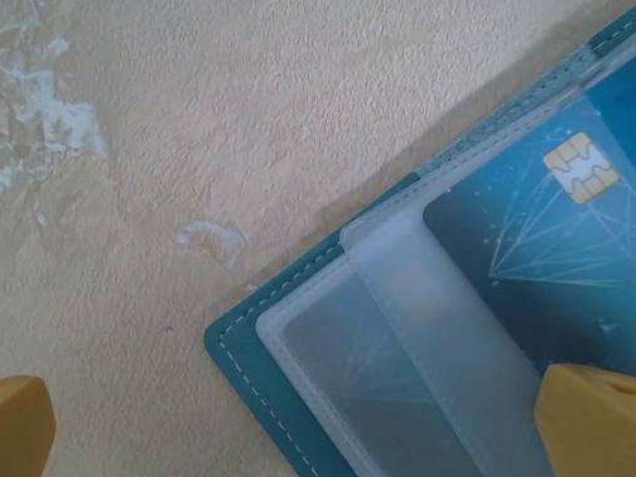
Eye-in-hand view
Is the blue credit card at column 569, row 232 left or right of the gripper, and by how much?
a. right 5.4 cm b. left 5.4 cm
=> a.
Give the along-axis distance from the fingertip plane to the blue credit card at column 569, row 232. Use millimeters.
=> 15 mm
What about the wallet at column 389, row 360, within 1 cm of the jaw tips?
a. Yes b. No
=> b.
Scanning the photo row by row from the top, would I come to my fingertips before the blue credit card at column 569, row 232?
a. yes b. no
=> b.
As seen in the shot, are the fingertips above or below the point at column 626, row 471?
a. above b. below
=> a.
